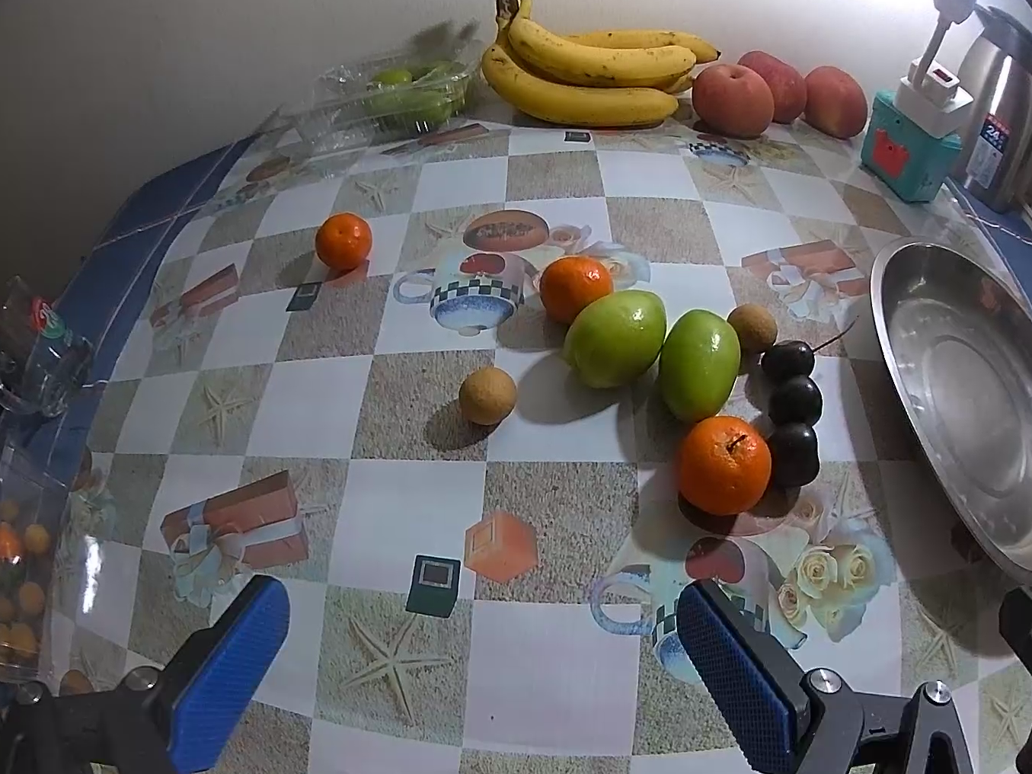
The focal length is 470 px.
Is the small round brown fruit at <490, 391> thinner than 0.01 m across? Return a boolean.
False
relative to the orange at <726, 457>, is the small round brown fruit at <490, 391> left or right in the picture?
Left.
